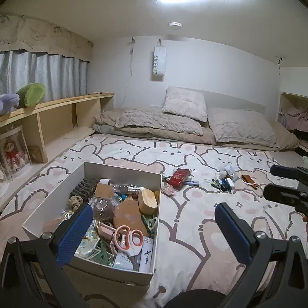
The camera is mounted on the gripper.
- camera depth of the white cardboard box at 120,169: 44 cm
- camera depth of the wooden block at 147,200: 34 cm
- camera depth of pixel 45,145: 77 cm
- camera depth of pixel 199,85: 131 cm
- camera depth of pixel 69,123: 108 cm
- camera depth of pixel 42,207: 24 cm
